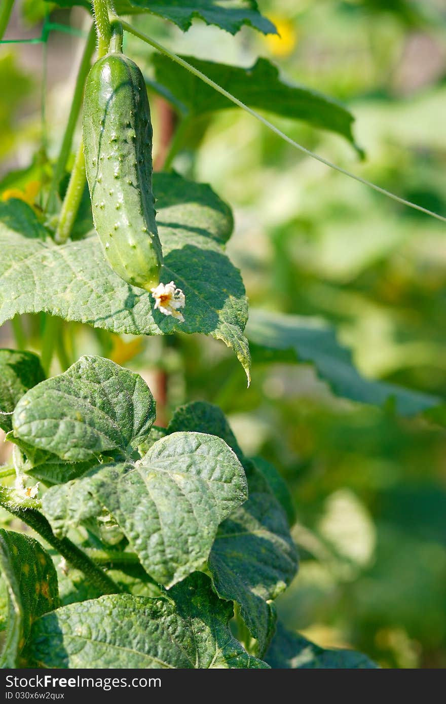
<question>In this picture, how far from the camera is the green cucumber? No need to be exact.</question>
<answer>47 cm.</answer>
<question>In this picture, how far from the camera is the plant stem at [72, 116]? No need to be exact.</question>
<answer>56 cm.</answer>
<question>In this picture, how far from the camera is the green leaf at [246, 534]? No need to be exact.</question>
<answer>53 cm.</answer>
